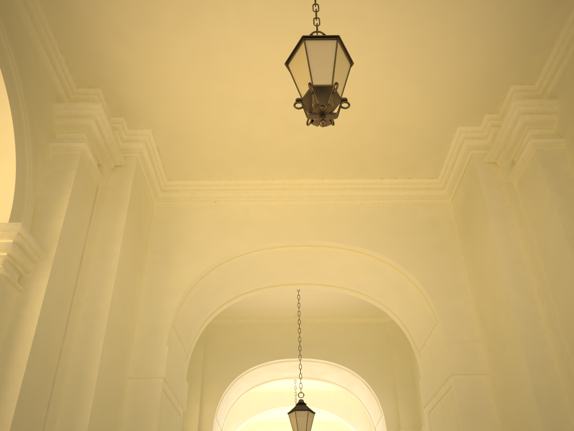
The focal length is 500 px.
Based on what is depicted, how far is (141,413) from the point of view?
5731 mm

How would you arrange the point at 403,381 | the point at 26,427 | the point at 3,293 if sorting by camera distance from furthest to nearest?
the point at 403,381 > the point at 3,293 > the point at 26,427

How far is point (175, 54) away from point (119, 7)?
725 mm

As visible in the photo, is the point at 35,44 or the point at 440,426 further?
the point at 440,426

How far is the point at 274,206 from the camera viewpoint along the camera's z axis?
766cm

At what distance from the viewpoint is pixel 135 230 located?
663 cm

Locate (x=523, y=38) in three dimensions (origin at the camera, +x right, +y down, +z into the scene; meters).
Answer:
(2.63, -1.93, 5.95)

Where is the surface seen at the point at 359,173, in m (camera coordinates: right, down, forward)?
(1.07, -0.60, 7.63)

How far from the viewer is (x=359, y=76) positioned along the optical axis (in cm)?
632

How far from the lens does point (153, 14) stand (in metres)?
5.69

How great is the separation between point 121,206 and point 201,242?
51.5 inches

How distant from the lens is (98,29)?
5.82 metres

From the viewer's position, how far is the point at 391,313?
7969 mm

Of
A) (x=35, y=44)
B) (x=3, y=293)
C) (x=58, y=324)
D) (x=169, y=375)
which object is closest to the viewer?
(x=3, y=293)

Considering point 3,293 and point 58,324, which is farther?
point 58,324

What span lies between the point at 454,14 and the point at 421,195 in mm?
2670

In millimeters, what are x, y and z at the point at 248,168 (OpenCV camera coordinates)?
(-555, -672, 7509)

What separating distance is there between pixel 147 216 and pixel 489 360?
499 centimetres

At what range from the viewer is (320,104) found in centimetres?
368

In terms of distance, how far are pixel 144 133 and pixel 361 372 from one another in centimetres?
678

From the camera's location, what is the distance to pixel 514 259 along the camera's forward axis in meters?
5.88

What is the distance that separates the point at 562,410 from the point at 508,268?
1.67 m
